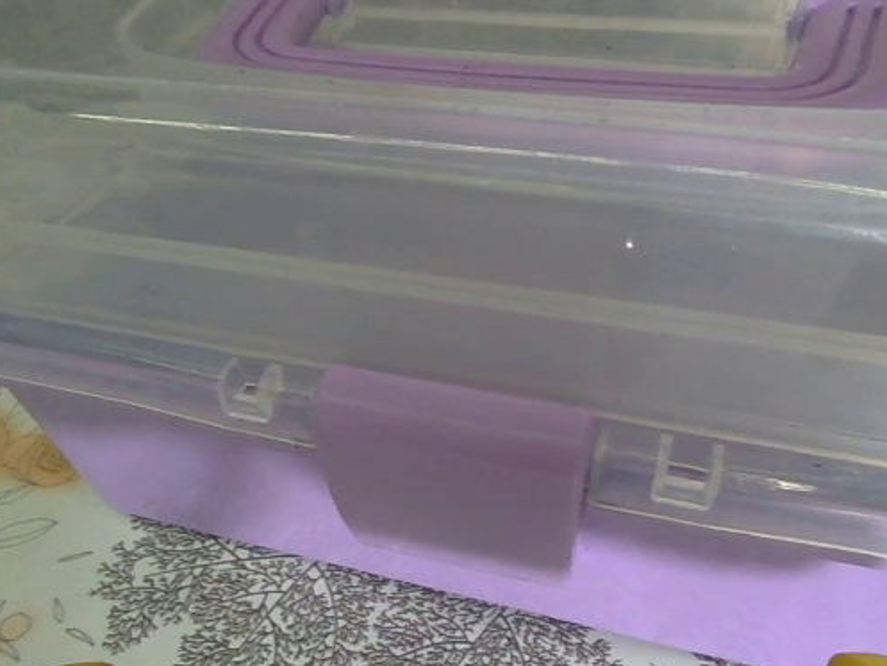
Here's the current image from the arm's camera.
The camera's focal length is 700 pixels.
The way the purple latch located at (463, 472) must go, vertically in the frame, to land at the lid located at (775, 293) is up.
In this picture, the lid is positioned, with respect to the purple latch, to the right.
